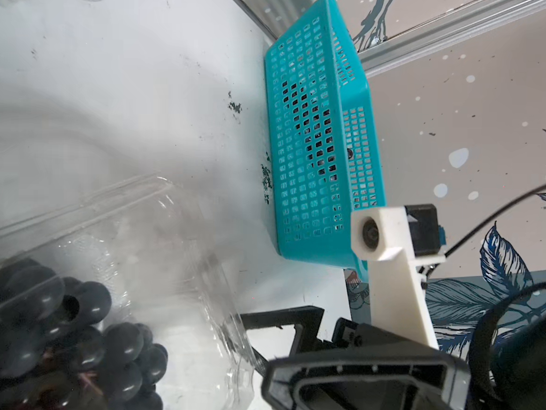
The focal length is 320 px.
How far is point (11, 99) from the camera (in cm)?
16.1
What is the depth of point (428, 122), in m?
0.60
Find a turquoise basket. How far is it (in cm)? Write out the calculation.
Location: (328, 174)
Opposite edges: (315, 2), (334, 266)
Size in pixels = √((334 − 315)² + (266 − 2)²) = 265 px
Real size ≈ 30.3 cm
Distance = focal length × real size ÷ size in pixels = 320 × 30.3 ÷ 265 = 36.6 cm
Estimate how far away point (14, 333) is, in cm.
10.4
